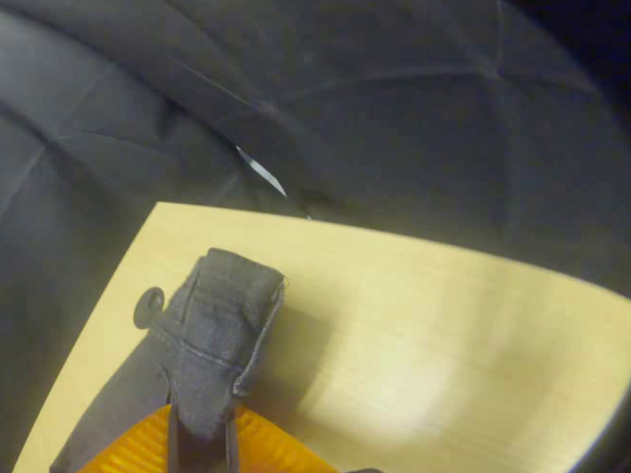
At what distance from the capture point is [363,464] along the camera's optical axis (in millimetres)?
131

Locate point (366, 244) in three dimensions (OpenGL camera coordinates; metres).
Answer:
(0.039, -0.006, -0.227)

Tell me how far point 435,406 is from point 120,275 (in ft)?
1.340

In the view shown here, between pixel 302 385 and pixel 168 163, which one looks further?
pixel 168 163

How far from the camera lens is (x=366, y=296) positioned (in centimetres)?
20.3

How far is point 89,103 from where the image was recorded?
0.382m

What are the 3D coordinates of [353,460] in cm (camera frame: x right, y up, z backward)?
(3.8, -14.0, -13.5)

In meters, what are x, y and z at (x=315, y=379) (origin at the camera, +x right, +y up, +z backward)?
(0.006, -0.101, -0.178)

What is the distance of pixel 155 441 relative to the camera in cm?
7.5

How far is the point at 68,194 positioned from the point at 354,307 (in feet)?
1.634

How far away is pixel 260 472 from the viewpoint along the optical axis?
0.221 ft

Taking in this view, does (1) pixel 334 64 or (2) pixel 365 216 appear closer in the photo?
(1) pixel 334 64

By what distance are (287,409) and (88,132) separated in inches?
21.63

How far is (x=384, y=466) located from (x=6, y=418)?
0.680 m

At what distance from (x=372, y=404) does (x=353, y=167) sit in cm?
39.0

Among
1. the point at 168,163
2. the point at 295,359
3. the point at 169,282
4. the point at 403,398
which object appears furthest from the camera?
the point at 168,163

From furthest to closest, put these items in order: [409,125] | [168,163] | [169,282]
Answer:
[168,163], [409,125], [169,282]

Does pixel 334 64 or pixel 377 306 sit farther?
pixel 334 64

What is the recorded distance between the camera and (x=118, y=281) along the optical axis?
1.162 ft

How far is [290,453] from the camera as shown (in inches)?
3.21

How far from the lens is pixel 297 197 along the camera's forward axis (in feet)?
2.038

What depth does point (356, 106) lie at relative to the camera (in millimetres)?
367

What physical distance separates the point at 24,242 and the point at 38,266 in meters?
0.056
